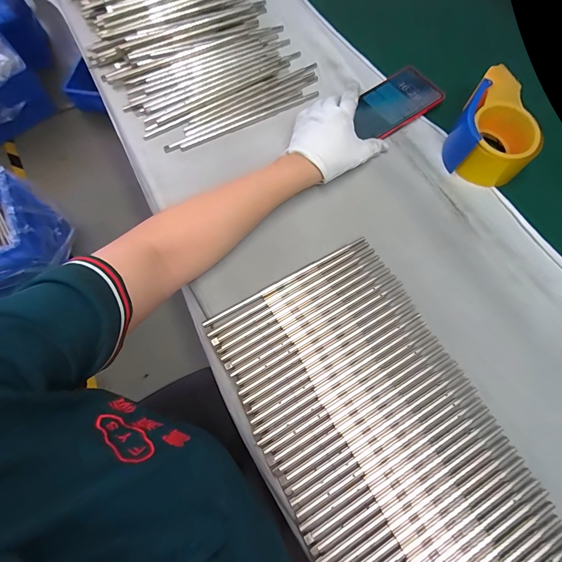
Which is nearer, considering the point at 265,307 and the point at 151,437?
the point at 151,437

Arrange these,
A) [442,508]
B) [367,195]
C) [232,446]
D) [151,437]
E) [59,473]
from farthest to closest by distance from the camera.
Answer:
[367,195], [232,446], [442,508], [151,437], [59,473]

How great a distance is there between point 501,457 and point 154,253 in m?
0.391

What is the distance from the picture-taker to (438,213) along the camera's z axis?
409mm

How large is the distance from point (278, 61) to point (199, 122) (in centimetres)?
15.9

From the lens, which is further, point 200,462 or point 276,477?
point 276,477

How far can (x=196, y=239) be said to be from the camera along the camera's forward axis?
34.6 cm

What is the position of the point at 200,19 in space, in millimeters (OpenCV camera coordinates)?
(-125, -408, 506)

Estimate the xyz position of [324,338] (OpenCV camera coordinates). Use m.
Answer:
(0.047, 0.062, 0.352)

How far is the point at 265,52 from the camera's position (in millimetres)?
495

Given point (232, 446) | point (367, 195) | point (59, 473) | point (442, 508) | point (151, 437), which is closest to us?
point (59, 473)

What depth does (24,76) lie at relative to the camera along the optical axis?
4.031ft

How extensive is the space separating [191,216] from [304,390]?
8.54 inches

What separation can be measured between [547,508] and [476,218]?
0.302m

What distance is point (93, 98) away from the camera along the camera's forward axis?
1.323m

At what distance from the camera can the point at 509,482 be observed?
301mm

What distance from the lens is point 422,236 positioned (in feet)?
1.328

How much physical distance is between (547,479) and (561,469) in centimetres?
1.9

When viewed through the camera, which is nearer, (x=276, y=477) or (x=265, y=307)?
(x=276, y=477)

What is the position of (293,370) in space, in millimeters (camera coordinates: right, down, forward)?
(13, 94, 342)

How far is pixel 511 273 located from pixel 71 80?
166.5 centimetres

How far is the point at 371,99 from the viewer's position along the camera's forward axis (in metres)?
0.458

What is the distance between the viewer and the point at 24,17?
1.300 meters
